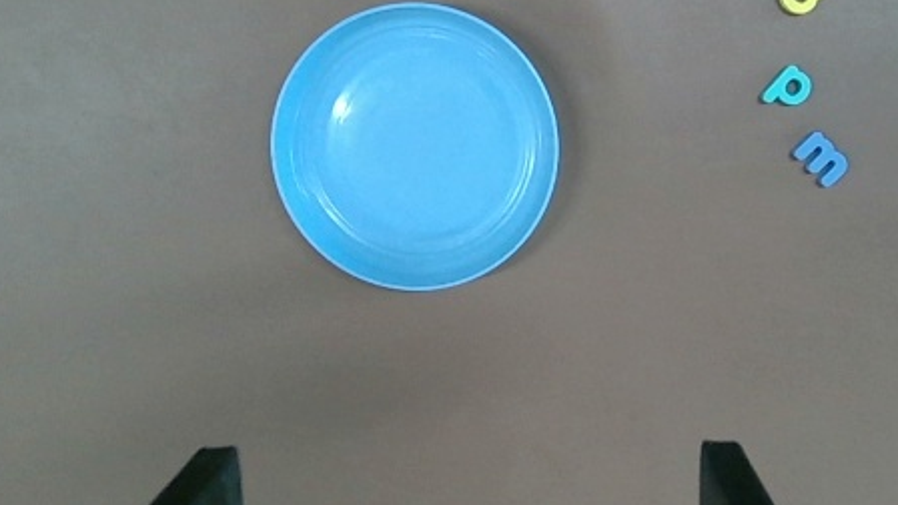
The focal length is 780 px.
How far to the left or right of where the gripper is pointing is the blue plate located at (415,145)? A rough figure will do.
Answer:
For the blue plate located at (415,145): 0.07 m to the left.
Along the line the hand is pointing, how far ahead of the fingertips does the blue plate located at (415,145) lie? A rough figure will do.
Answer:
0.39 m or so.
